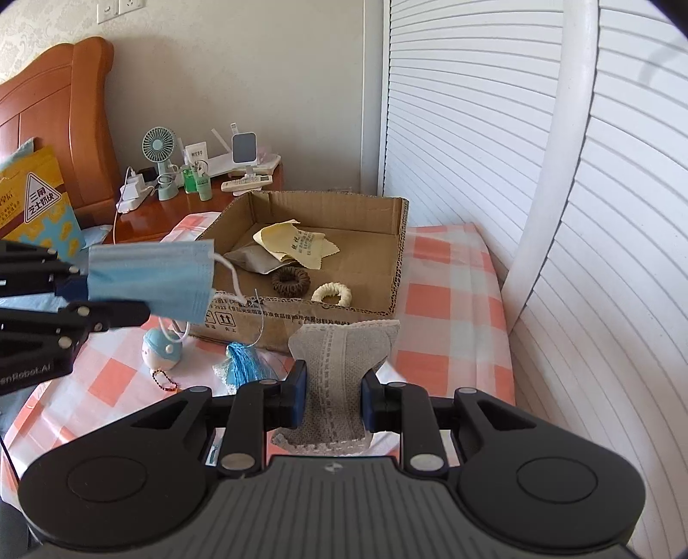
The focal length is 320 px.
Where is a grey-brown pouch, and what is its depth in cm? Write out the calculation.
Location: (254, 260)
Endpoints: (249, 272), (263, 248)
Apparent size = √((263 - 249)² + (272 - 248)²) = 28 px
Real size ≈ 3.6 cm
Depth = focal length × real size / apparent size = 320 × 3.6 / 28 = 41.1 cm
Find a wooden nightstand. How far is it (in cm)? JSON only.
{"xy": [164, 215], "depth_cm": 72.4}
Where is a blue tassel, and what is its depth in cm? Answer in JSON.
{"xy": [245, 366], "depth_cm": 27.9}
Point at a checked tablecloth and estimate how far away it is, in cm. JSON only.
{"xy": [434, 301], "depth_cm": 38.2}
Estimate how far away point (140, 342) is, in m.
0.348
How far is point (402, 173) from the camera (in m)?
0.850
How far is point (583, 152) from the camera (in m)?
0.220
